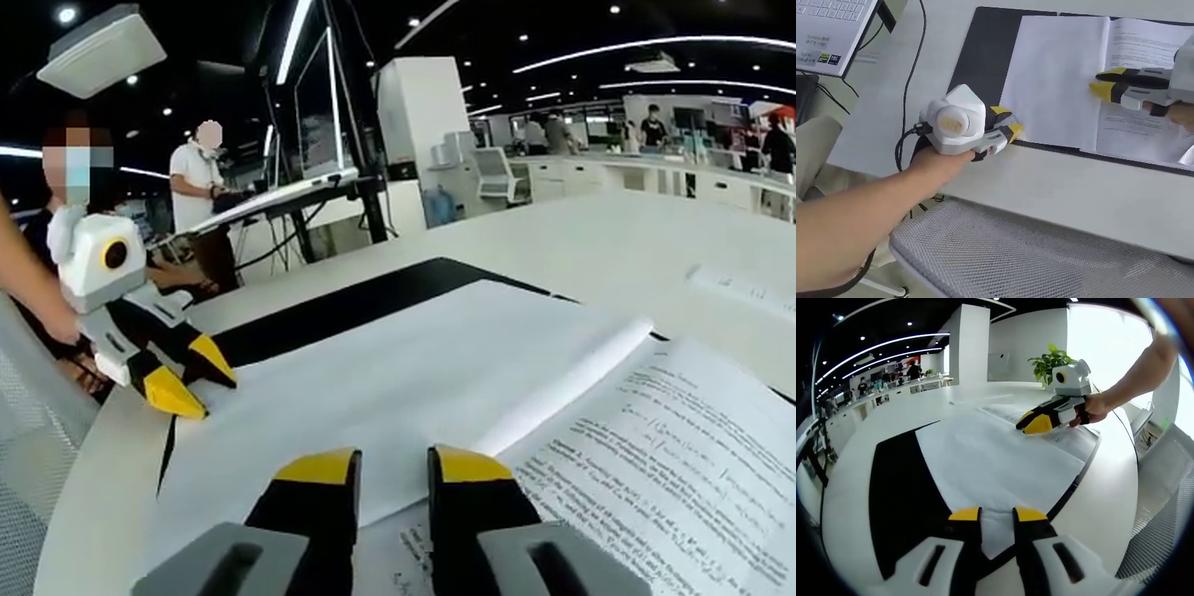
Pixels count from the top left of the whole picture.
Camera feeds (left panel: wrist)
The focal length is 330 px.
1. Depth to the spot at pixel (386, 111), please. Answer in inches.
172.4 in
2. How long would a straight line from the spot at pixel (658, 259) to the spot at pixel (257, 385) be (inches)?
16.3 in
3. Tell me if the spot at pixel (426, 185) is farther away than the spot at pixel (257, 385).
Yes
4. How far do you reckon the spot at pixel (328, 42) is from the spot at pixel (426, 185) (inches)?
157.1 in
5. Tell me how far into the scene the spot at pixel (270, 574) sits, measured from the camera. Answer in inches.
1.6 in
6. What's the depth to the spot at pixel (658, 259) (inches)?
11.4 in
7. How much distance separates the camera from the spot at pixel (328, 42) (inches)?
15.5 in
